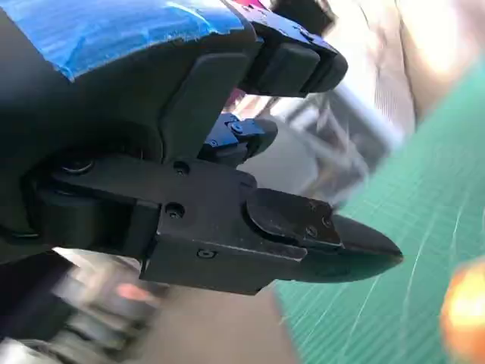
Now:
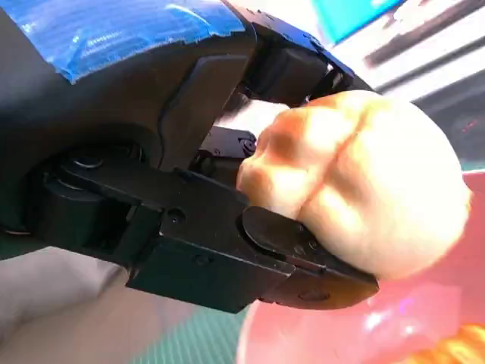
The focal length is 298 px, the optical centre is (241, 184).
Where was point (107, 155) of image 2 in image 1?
on the gripper
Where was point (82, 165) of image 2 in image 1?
on the gripper
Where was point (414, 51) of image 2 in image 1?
out of view
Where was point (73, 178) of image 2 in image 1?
on the gripper
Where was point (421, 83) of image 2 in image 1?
out of view
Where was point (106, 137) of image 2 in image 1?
on the gripper
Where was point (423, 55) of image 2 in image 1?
out of view
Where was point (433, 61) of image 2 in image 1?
out of view
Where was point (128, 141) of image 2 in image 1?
on the gripper
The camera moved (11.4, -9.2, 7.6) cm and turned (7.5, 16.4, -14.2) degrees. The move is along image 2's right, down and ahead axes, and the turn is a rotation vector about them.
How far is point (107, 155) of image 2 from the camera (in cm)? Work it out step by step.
In image 1: it moves with the camera, so can't triangulate
Estimated depth: about 6.3 cm
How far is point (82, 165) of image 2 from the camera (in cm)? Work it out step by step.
In image 1: it moves with the camera, so can't triangulate
Estimated depth: about 5.8 cm
